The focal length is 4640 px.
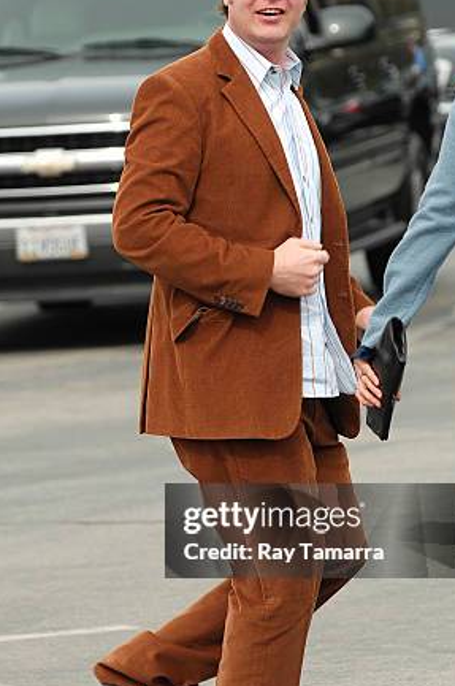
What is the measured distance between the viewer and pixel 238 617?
951cm

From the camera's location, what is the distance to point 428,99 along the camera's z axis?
2709cm

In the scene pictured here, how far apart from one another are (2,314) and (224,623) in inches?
684

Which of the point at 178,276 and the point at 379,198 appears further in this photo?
the point at 379,198

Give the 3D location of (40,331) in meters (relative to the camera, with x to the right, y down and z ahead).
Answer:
(-1.03, -0.06, 25.49)

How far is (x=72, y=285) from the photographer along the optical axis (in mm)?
22972

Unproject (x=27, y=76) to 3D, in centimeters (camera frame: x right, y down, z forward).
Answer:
(-104, -138, 2414)

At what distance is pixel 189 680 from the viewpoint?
32.7 ft

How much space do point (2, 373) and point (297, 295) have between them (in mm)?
13264

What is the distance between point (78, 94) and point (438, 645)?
1111 cm

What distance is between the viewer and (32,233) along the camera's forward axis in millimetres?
22910

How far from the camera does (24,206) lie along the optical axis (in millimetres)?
23117

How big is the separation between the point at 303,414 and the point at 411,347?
13.2 meters

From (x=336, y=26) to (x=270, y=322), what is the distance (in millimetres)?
14492

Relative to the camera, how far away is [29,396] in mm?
21188

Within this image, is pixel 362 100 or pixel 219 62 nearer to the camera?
pixel 219 62

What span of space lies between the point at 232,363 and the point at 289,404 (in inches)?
5.7

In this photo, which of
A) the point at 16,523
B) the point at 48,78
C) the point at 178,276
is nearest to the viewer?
the point at 178,276

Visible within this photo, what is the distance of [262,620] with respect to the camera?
945 cm

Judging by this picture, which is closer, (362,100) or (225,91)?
(225,91)

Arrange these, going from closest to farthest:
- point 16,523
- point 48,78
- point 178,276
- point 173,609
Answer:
1. point 178,276
2. point 173,609
3. point 16,523
4. point 48,78

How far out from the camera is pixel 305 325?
9.62 meters

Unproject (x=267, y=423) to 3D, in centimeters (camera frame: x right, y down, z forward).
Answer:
(8, 16, 940)
